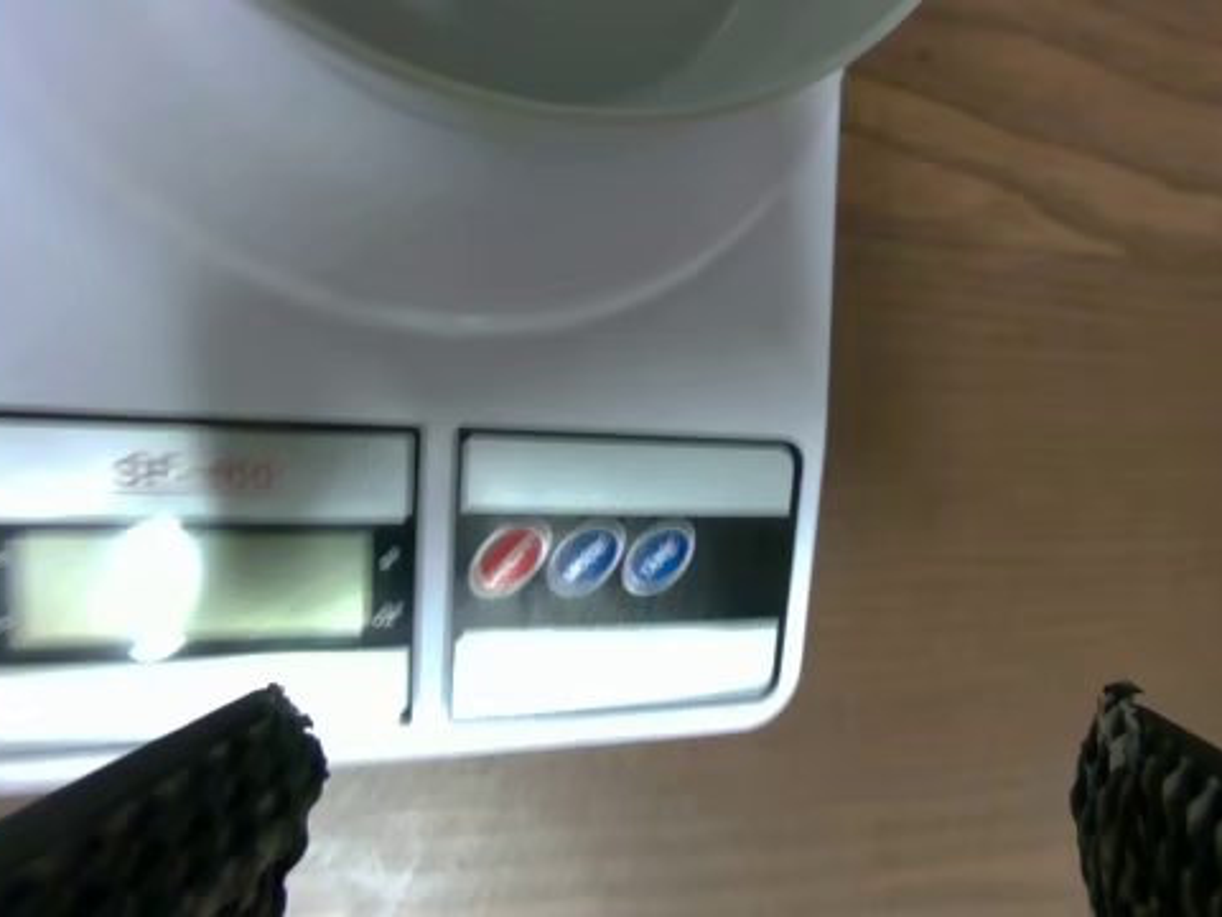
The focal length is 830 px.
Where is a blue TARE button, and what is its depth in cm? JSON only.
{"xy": [660, 551], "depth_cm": 16.2}
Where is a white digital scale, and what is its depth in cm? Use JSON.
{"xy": [360, 380], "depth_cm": 14.0}
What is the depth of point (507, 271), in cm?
14.1
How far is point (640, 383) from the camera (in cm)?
15.7
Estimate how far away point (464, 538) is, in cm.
14.9
